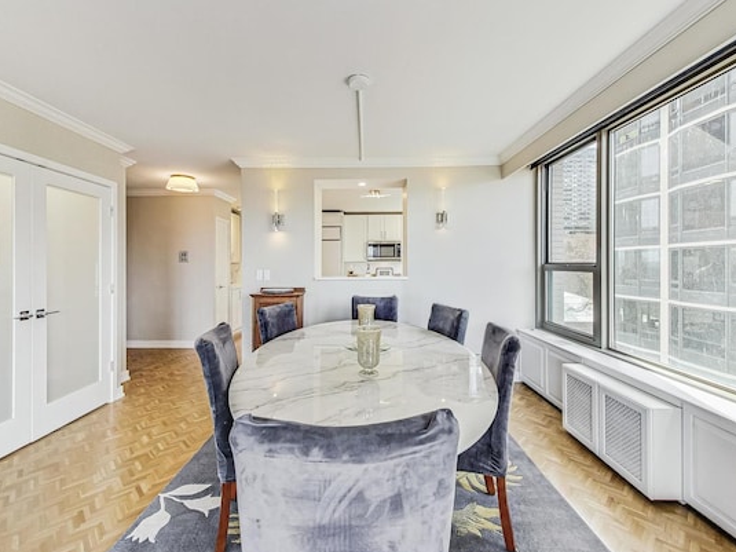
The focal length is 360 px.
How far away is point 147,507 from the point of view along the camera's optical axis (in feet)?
6.64

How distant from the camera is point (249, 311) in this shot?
4.28 metres

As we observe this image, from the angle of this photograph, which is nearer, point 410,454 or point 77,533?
point 410,454

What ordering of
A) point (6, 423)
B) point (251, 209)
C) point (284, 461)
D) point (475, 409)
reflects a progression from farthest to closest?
point (251, 209) → point (6, 423) → point (475, 409) → point (284, 461)

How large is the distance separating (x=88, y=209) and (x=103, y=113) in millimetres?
962

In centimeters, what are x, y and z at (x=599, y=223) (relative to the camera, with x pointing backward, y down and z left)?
(-296, -43, -188)

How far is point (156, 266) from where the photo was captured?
19.6ft

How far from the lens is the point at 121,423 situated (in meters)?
3.17

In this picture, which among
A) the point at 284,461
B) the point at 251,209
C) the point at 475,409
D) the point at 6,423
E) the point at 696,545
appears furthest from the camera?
the point at 251,209

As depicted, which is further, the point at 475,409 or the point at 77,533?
the point at 77,533

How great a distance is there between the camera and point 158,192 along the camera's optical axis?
588cm

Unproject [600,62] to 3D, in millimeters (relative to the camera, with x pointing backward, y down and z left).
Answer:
(-2306, -1359, -1481)

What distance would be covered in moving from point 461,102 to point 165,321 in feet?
18.1

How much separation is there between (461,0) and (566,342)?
113 inches

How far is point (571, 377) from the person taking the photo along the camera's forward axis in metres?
2.72

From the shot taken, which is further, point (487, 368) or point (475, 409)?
point (487, 368)

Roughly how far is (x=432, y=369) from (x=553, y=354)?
6.83ft

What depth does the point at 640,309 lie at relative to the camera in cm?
260

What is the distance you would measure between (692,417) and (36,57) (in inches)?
166

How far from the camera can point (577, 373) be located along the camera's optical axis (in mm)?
2630

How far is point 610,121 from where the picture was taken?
2722 millimetres

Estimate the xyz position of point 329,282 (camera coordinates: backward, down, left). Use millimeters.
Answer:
(-4365, 81, 460)

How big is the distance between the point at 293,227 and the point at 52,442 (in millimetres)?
2852
